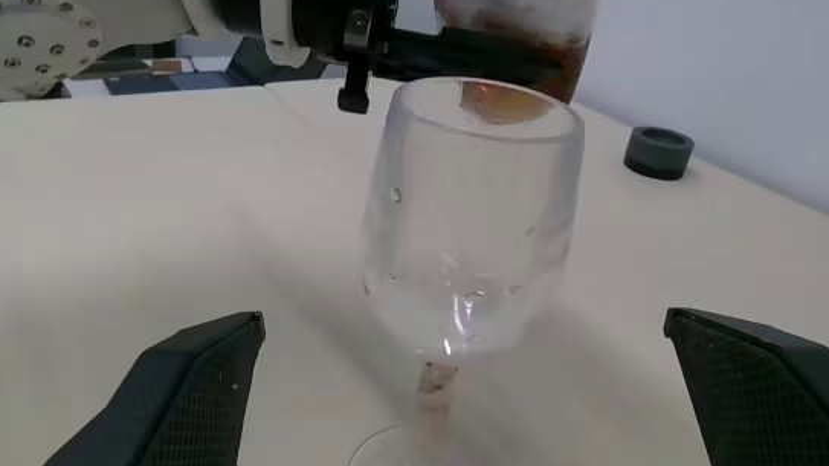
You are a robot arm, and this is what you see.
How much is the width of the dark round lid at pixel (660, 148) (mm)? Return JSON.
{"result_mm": 62}
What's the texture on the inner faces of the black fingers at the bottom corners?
A fine grid or mesh texture
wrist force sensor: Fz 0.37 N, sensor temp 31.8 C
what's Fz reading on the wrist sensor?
0.37 N
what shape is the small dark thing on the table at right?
A short, round cylinder
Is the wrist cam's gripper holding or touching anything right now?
No, its two black fingers are open and not touching anything.
